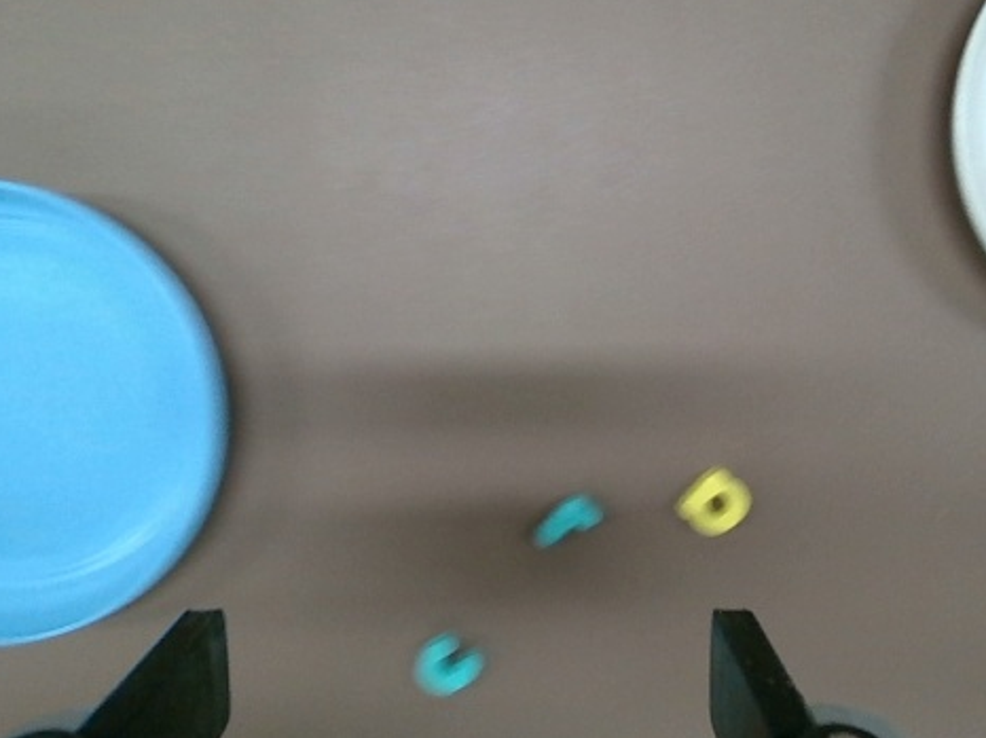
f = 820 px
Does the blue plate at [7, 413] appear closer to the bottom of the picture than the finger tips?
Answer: No.
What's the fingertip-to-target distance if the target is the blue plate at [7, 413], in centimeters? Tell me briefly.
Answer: The fingertips are 29.2 centimeters from the blue plate.
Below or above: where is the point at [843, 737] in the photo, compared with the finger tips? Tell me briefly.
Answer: In the photo, the point at [843, 737] is below the finger tips.
